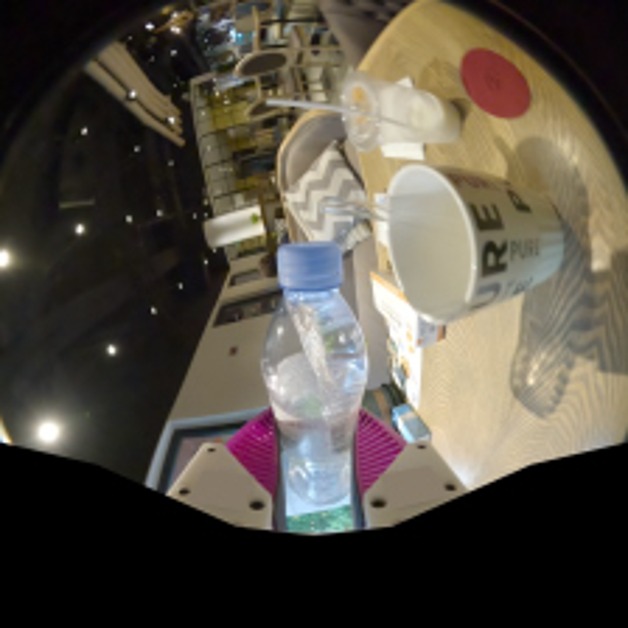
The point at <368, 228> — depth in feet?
3.5ft
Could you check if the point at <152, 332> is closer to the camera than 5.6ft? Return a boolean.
false
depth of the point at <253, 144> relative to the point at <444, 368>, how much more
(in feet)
14.9ft
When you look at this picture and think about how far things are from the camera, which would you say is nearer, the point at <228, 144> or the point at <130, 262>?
the point at <130, 262>
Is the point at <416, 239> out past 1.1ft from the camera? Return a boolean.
false
